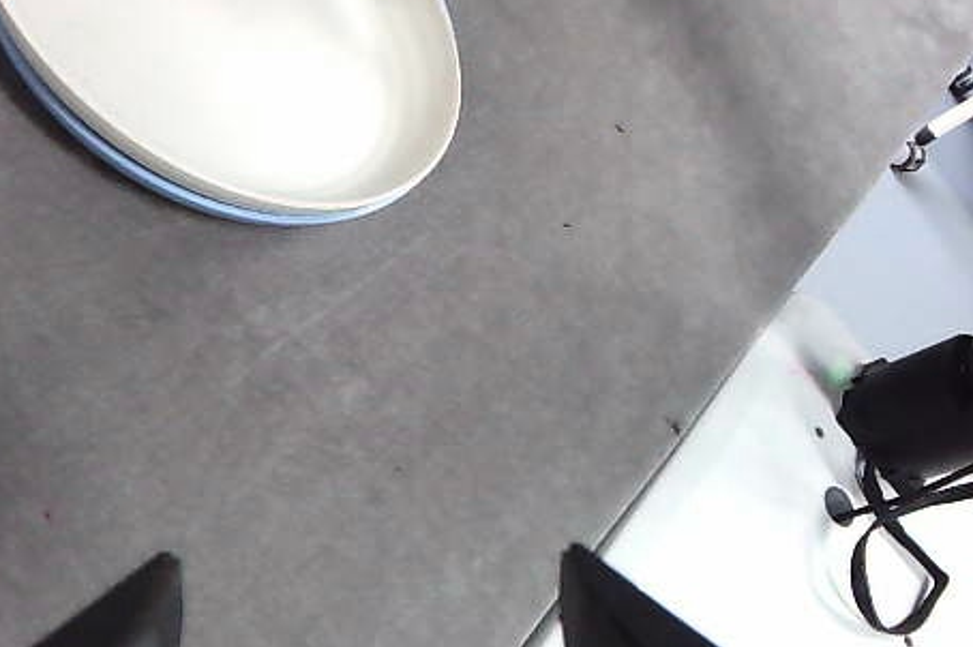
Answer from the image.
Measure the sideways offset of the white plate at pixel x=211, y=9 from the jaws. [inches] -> left by 3 inches
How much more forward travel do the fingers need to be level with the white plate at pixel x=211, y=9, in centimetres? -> about 31 centimetres
